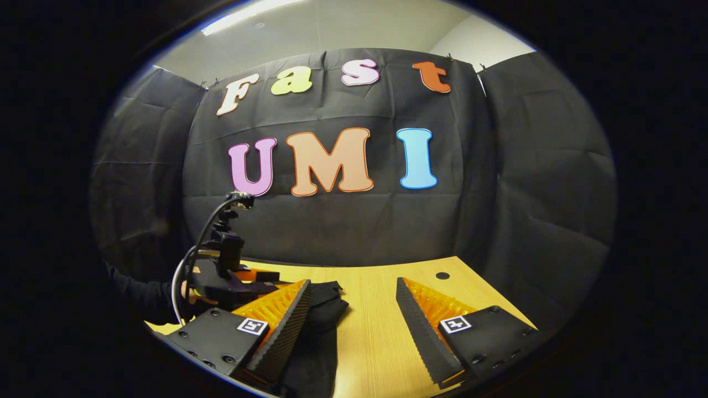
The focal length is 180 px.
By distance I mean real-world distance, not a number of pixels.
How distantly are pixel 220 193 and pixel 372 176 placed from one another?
30.29 inches

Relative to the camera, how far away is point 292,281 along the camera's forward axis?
0.588m

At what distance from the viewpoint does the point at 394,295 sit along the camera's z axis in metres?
0.489

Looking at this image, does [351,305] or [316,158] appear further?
[316,158]

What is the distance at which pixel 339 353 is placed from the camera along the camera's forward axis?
0.884ft

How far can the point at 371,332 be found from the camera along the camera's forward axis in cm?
33.6

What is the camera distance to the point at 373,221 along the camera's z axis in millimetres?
773

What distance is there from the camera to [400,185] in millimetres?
738

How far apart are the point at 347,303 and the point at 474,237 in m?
0.756

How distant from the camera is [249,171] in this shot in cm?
74.9

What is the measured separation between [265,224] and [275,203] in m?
0.126

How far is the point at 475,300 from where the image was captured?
38.8 cm

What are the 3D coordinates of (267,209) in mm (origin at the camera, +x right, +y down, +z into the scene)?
(-382, -36, 783)

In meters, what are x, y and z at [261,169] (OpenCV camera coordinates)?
(-0.406, -0.244, 0.747)

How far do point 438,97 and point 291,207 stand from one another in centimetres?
94.5

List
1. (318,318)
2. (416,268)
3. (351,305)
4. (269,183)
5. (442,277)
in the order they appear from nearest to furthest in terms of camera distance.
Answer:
(318,318)
(351,305)
(442,277)
(416,268)
(269,183)

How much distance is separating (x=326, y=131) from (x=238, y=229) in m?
0.688

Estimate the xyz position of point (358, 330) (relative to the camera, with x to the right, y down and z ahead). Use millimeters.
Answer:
(20, 301, 346)

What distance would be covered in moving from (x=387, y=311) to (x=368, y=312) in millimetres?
50

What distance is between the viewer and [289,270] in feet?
2.218

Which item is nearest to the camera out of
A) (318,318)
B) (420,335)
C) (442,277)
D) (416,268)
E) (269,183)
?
(420,335)

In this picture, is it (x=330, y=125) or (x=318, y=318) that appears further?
(x=330, y=125)

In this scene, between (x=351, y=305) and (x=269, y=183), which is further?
(x=269, y=183)
